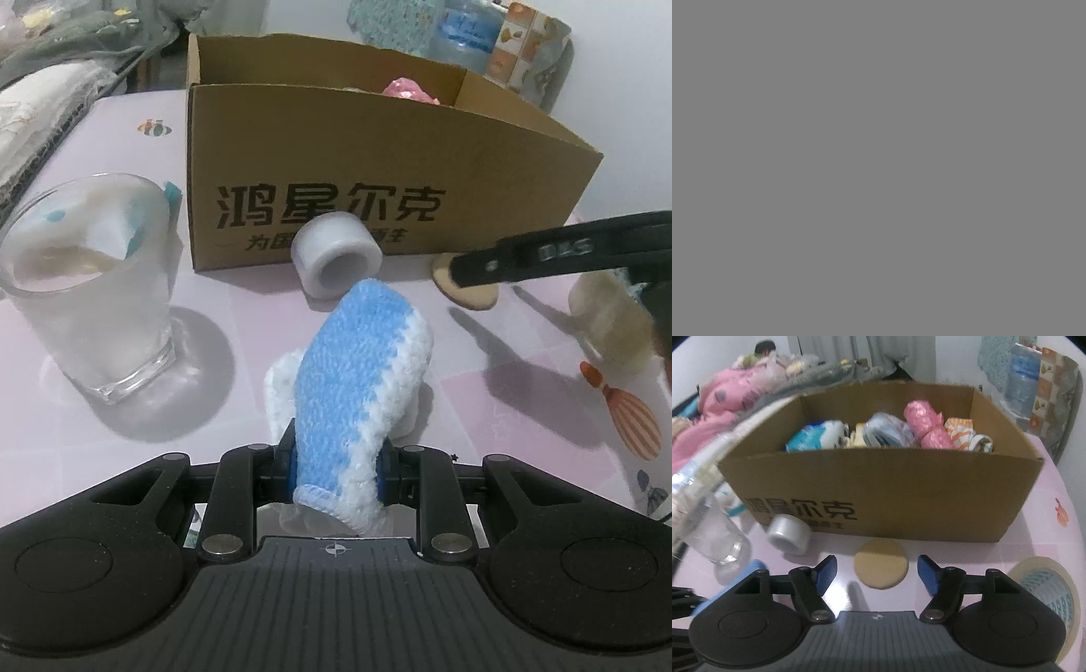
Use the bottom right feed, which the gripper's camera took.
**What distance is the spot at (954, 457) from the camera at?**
114mm

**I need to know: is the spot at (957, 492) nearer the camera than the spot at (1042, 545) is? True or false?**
true

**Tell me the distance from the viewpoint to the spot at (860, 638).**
44mm

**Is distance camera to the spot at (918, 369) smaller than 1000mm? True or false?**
false

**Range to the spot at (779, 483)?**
158mm

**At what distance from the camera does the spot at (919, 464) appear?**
123mm

